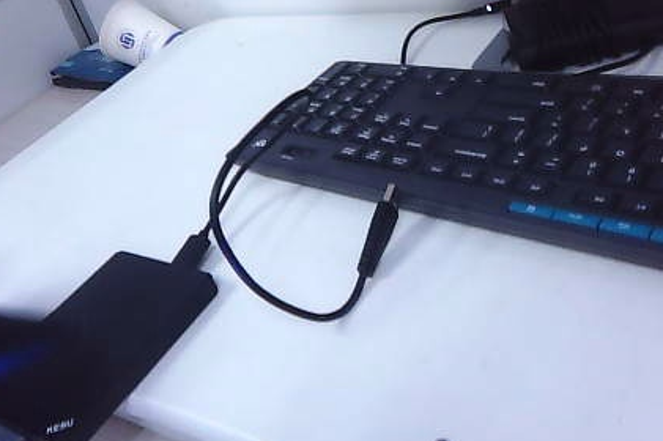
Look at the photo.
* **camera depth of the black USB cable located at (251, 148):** 49.6 cm.
